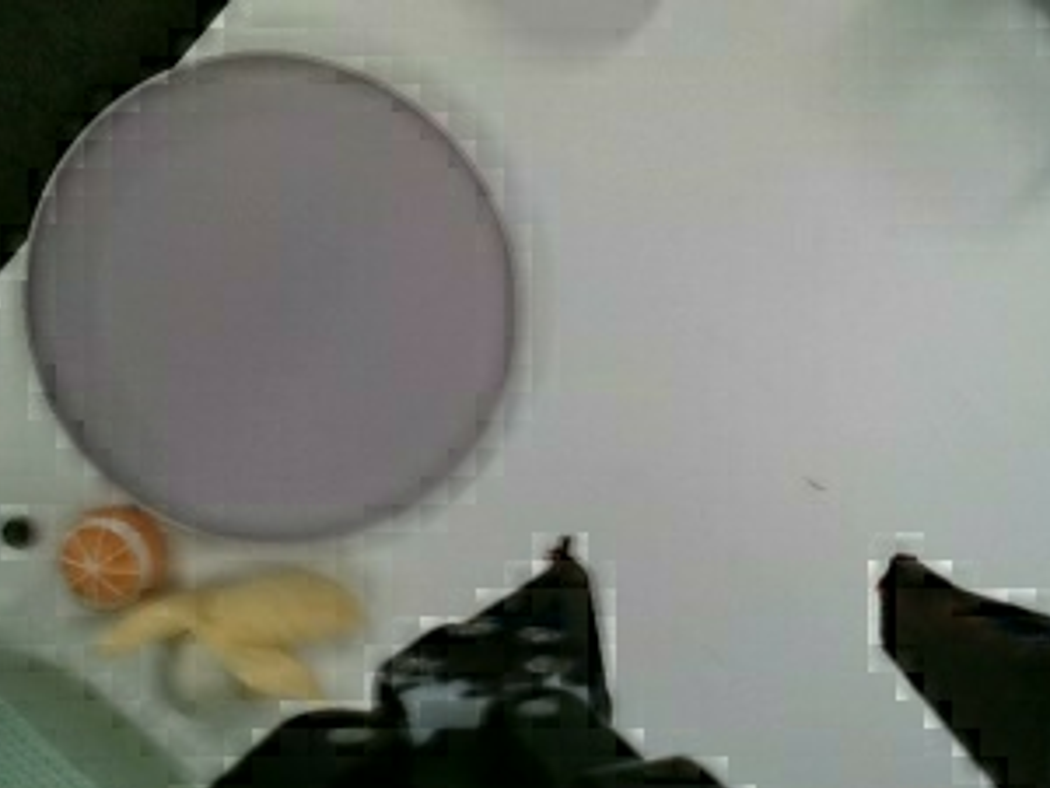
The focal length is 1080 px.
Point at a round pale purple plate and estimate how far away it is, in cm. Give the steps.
Location: (271, 288)
Endpoints: (271, 54), (271, 537)
Size in the image = 537 − 54 = 483 px
Real size ≈ 22.6 cm
Distance = focal length × real size / size in the image = 1080 × 22.6 / 483 = 50.5 cm
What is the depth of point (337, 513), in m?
0.505
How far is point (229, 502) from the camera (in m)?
0.503
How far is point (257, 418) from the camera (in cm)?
50.5
